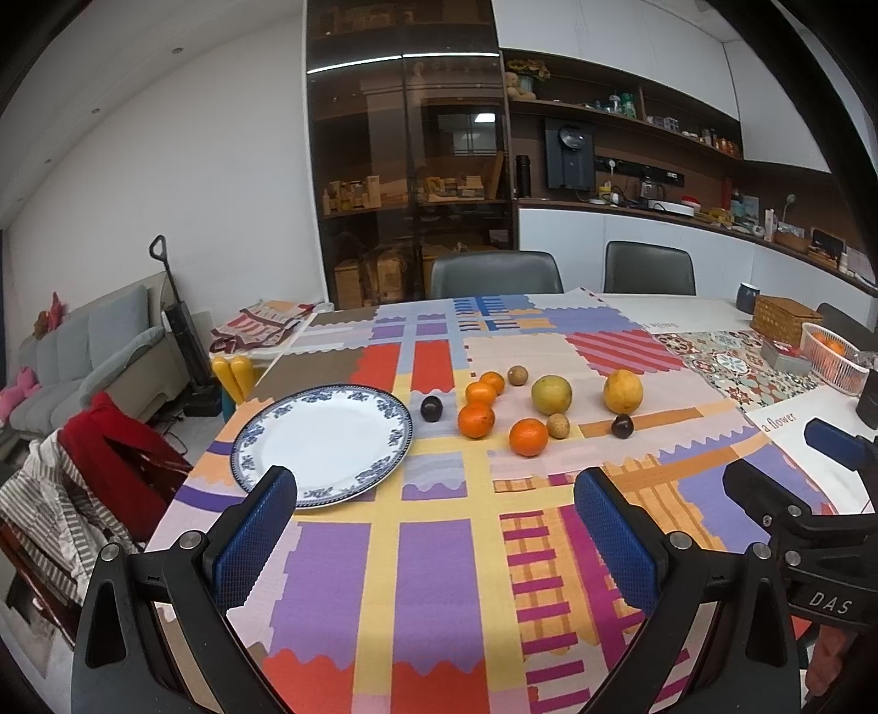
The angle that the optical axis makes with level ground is 26 deg.
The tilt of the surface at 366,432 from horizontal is 2 deg.
